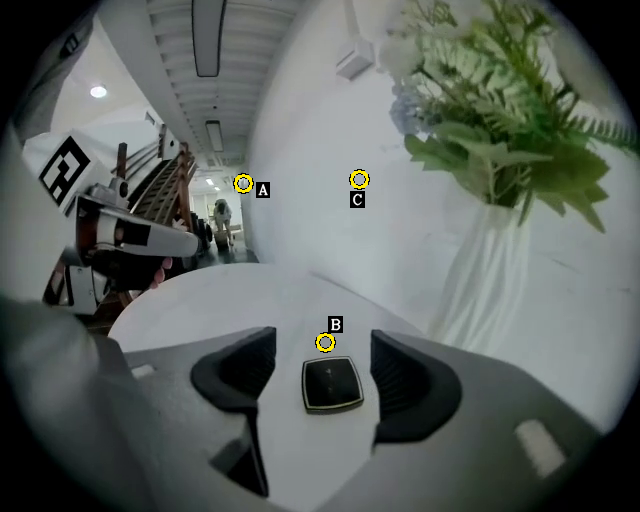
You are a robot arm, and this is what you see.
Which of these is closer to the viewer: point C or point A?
Point C
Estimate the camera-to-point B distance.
0.222 m
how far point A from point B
3.479 m
